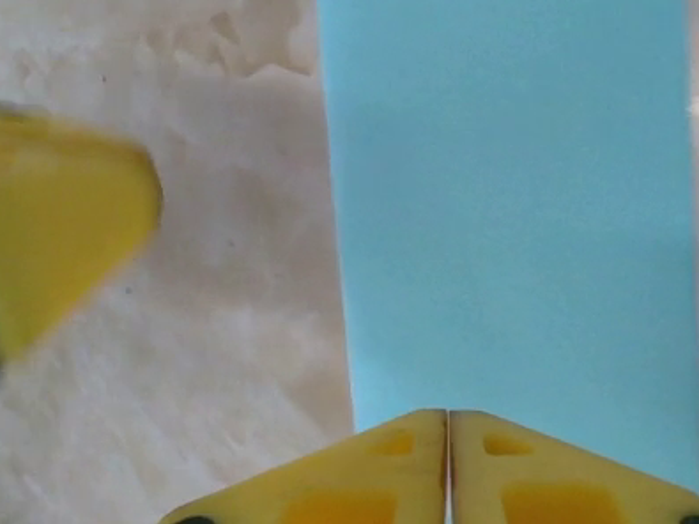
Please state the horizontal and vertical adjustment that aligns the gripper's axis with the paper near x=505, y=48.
right 1.4 cm and up 2.8 cm
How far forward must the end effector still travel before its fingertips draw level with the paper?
9.6 cm
